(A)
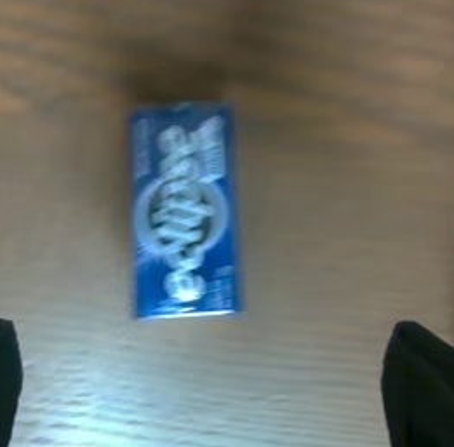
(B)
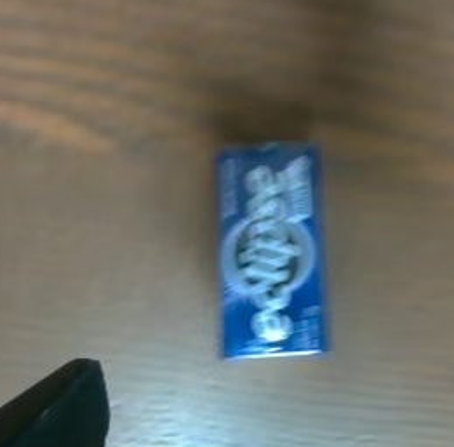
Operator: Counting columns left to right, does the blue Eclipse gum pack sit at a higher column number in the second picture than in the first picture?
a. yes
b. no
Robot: a
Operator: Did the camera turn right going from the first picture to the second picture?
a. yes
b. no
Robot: b
